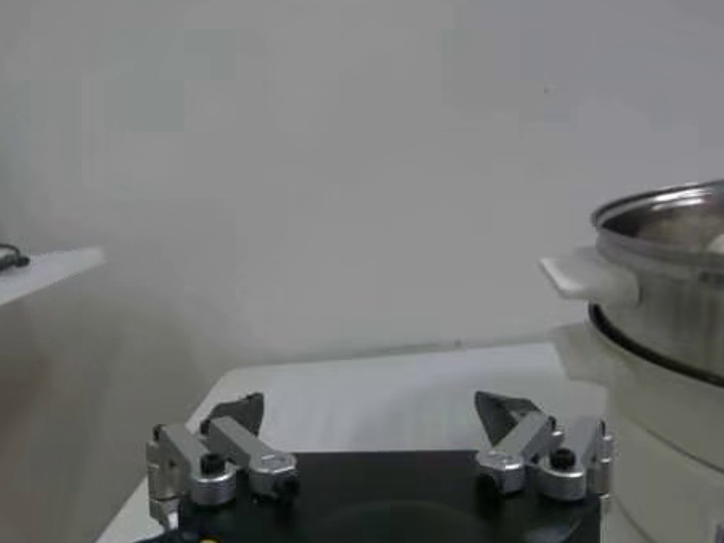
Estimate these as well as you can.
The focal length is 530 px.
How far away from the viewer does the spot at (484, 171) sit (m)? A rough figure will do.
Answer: 0.69
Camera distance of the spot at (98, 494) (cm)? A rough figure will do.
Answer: 87
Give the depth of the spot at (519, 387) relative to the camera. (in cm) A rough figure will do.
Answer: 61
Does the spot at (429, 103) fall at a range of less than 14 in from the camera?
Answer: Nope.
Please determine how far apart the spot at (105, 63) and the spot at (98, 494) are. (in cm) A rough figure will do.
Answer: 69
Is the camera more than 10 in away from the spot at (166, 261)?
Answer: Yep.
